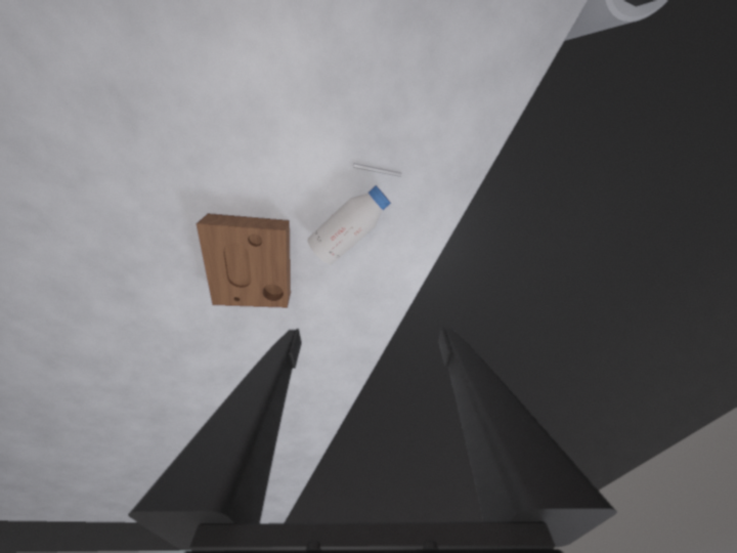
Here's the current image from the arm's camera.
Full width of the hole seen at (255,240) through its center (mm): 18 mm
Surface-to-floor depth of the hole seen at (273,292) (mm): 16 mm
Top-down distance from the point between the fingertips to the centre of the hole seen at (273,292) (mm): 159 mm
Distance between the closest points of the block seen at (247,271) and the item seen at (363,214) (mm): 26 mm
